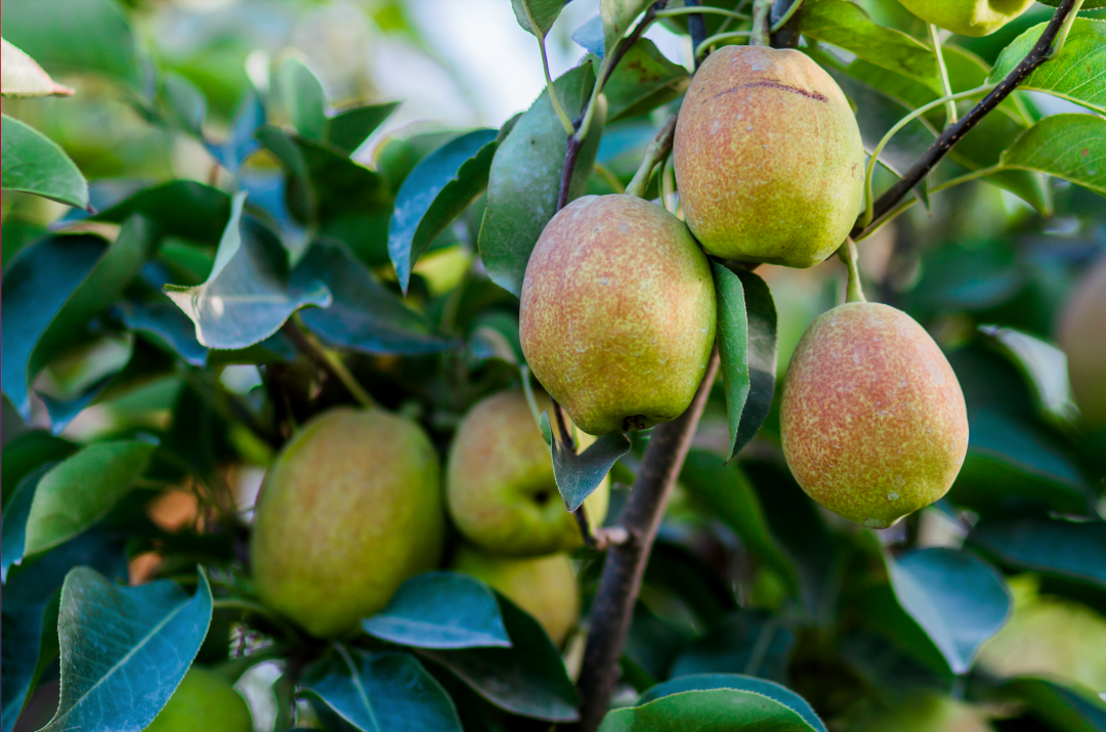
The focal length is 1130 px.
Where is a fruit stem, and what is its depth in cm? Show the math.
Location: (943, 75)
Edges: (931, 24), (953, 124)
Size in pixels = sqrt((953 - 931)^2 + (124 - 24)^2) = 102 px
Real size ≈ 3.4 cm
Depth = focal length * real size / size in pixels = 1130 * 3.4 / 102 = 37.7 cm
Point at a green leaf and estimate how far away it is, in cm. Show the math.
Location: (534, 179)
Edges: (492, 278), (584, 65)
Size in pixels = sqrt((584 - 492)^2 + (278 - 65)^2) = 232 px
Real size ≈ 8.0 cm
Depth = focal length * real size / size in pixels = 1130 * 8.0 / 232 = 39.0 cm
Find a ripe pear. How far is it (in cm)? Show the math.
Location: (619, 314)
Edges: (609, 197), (627, 429)
Size in pixels = sqrt((627 - 609)^2 + (429 - 197)^2) = 233 px
Real size ≈ 6.9 cm
Depth = focal length * real size / size in pixels = 1130 * 6.9 / 233 = 33.5 cm
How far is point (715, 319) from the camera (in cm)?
34.6
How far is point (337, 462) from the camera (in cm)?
49.1
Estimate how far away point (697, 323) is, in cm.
33.7
